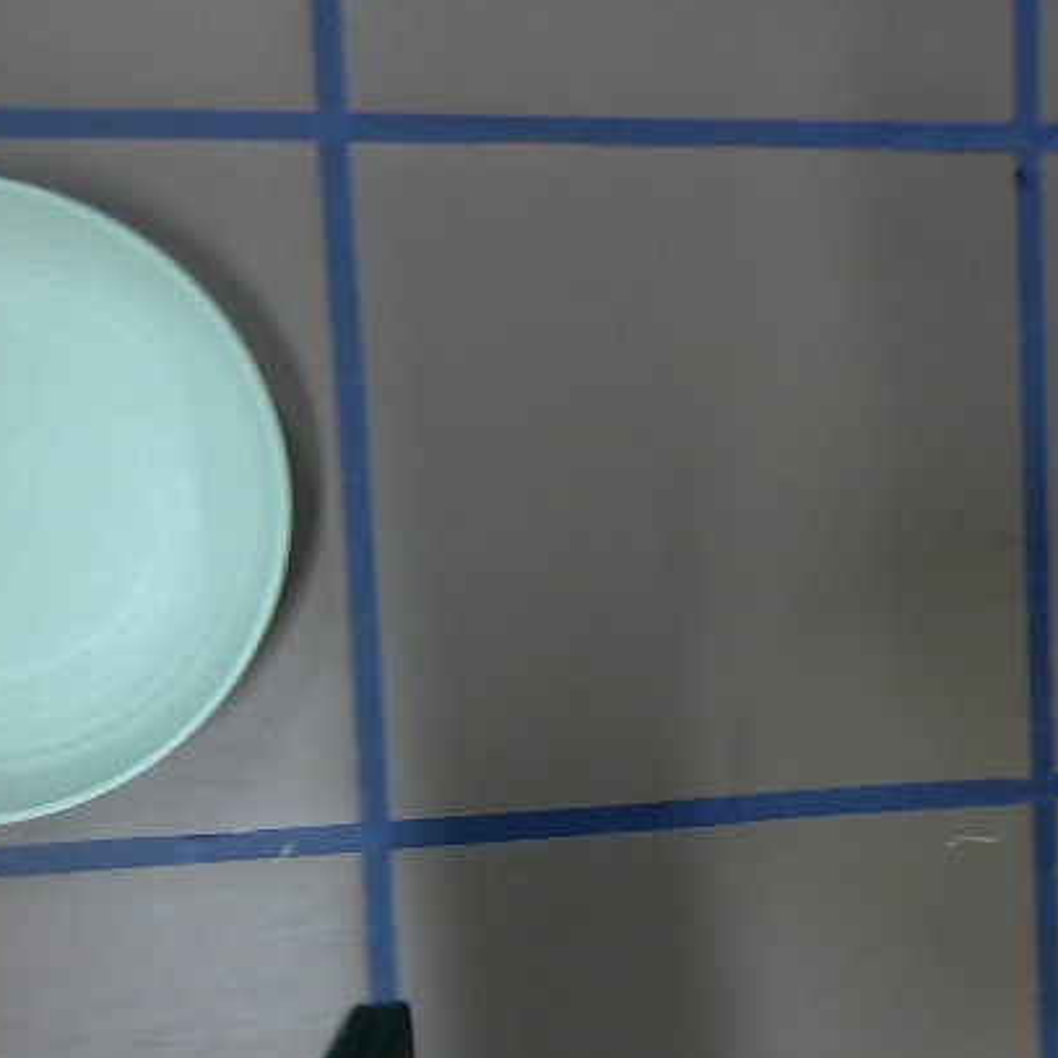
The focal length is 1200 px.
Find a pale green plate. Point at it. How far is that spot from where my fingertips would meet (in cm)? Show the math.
Where the fingertips would meet: pixel (773, 1028), depth ≈ 16.0 cm
Pale green plate: pixel (68, 495), depth ≈ 39.3 cm
Ahead = object depth - fingertip depth = 39.3 - 16.0 = 23.3 cm
Right of the fingertips ≈ -21.3 cm
Down from the fingertips ≈ -9.0 cm
Straight-line distance = √(ahead² + right² + down²) = √(23.3² + (-21.3)² + (-9.0)²) = 32.8 cm
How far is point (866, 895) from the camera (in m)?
0.440
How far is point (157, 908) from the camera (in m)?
0.405
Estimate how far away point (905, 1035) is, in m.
0.445
